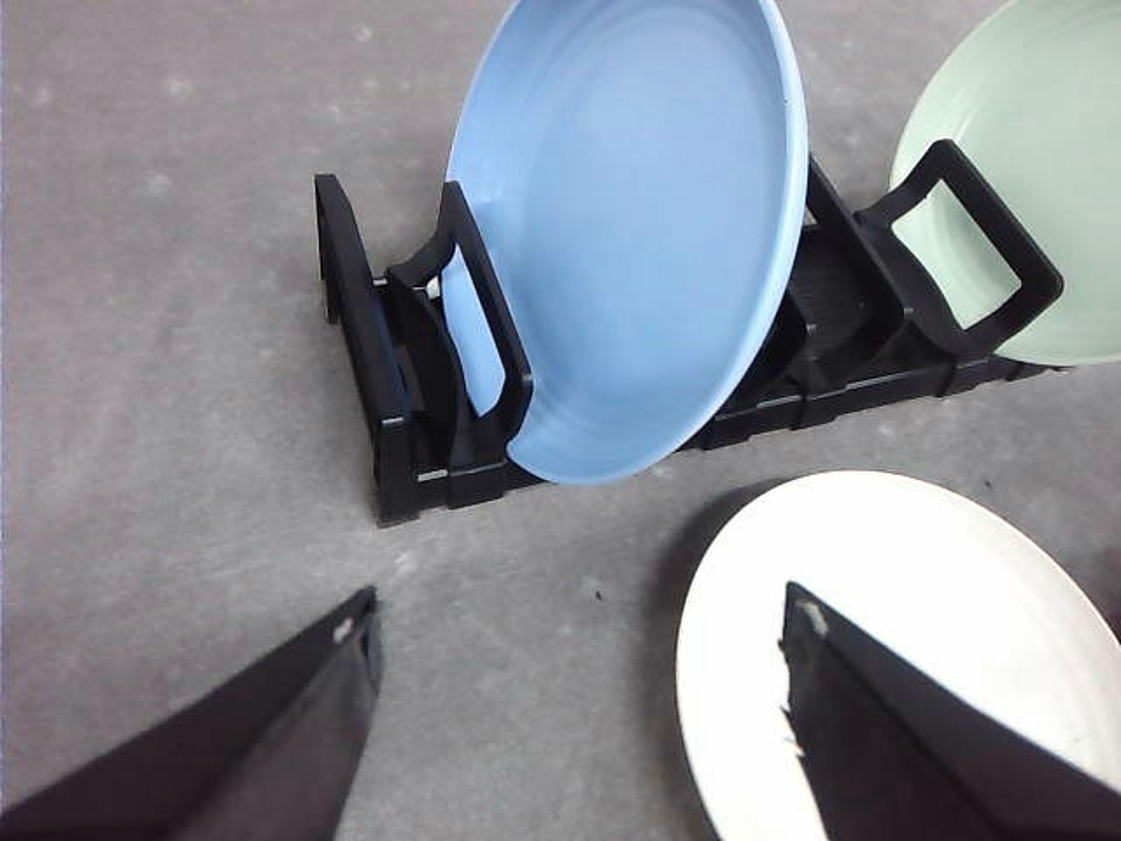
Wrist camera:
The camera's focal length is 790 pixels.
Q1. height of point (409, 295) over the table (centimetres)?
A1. about 3.5 cm

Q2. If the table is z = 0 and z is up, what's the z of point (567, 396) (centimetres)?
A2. about 3.8 cm

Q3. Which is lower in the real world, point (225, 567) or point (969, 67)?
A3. point (225, 567)

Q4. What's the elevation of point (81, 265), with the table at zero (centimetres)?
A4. about 0.0 cm

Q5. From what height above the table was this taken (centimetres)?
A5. about 31.4 cm

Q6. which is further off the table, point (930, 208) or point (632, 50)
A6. point (632, 50)

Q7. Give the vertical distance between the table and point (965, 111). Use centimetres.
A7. about 8.1 cm

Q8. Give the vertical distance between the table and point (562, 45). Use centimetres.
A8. about 12.0 cm

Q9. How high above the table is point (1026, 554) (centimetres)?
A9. about 2.3 cm

